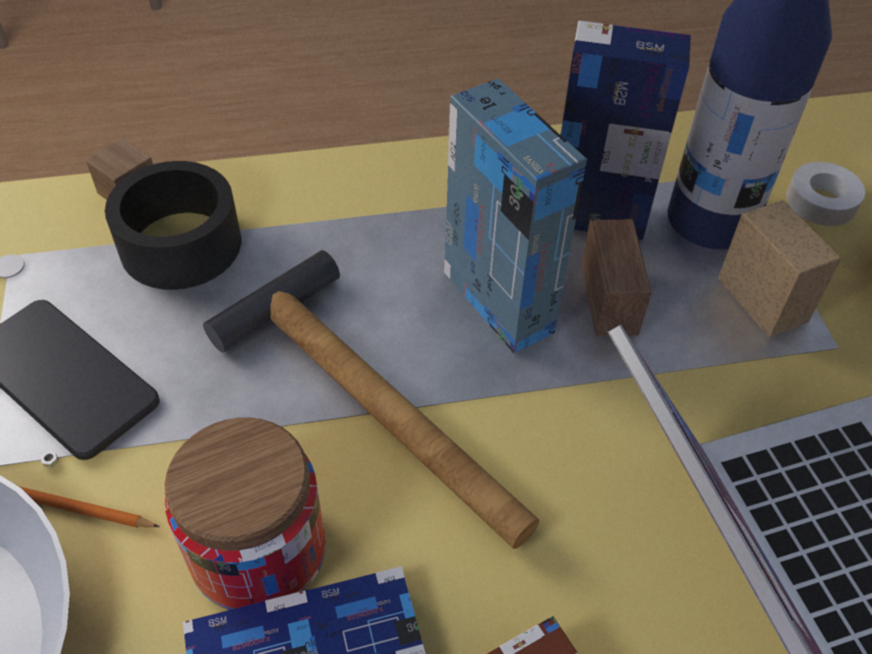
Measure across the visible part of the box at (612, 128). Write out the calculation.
Real span ≈ 8.1 cm
Edge pixels: (562, 121), (670, 138)
Apparent span = √((670 - 562)² + (138 - 121)²) = 109 px
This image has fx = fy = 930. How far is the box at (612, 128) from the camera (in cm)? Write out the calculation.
Distance = focal length · real span / apparent span = 930 · 8.1 / 109 = 69.1 cm
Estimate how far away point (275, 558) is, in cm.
52.5
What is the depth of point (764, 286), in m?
0.704
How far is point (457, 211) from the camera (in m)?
0.686
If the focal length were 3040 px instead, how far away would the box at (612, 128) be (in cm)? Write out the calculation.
Distance = focal length · real span / apparent span = 3040 · 8.1 / 109 = 225.9 cm
